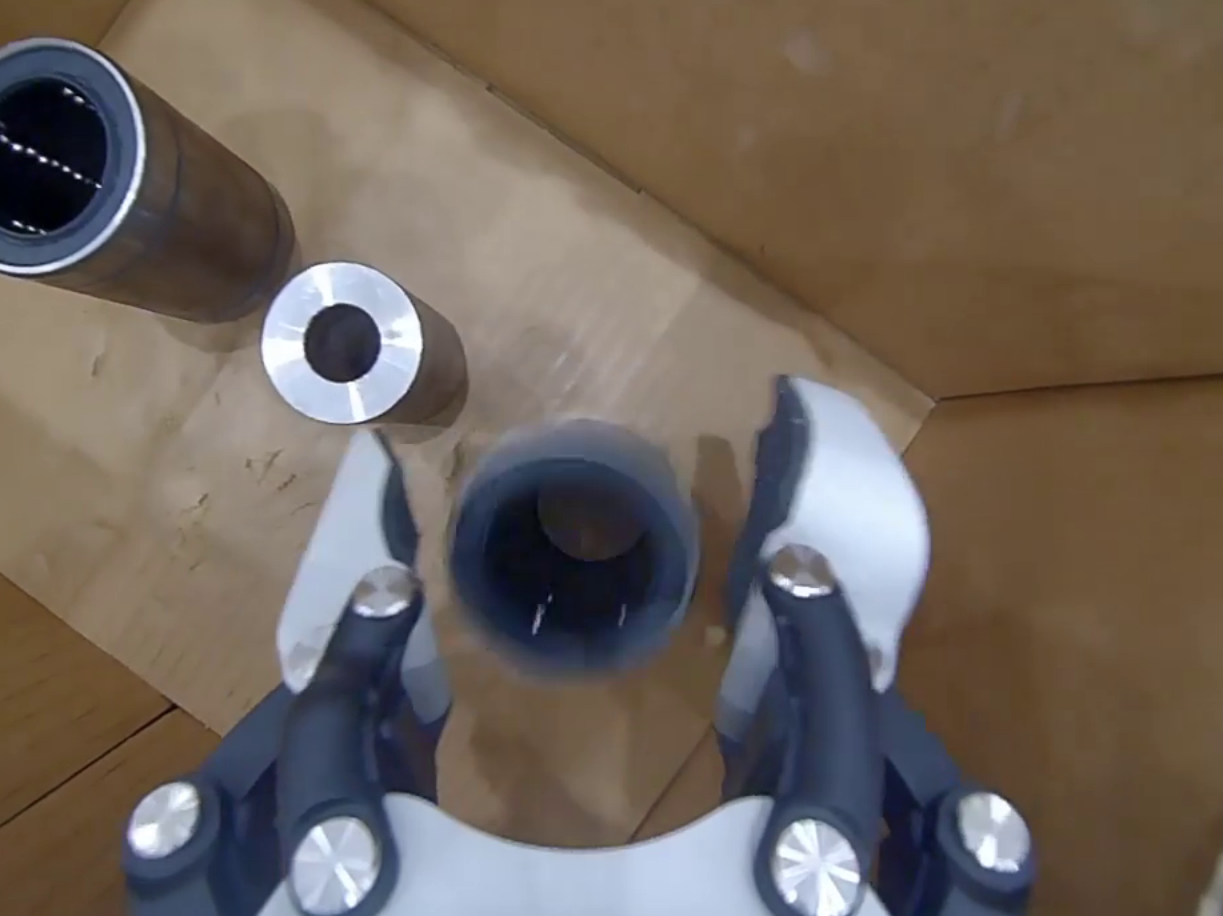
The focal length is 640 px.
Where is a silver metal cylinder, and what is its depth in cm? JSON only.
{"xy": [60, 174], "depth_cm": 14.2}
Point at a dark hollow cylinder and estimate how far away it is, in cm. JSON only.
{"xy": [576, 526], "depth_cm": 19.0}
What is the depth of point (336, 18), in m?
0.19
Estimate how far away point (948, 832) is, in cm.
6.5
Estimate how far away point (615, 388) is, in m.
0.19
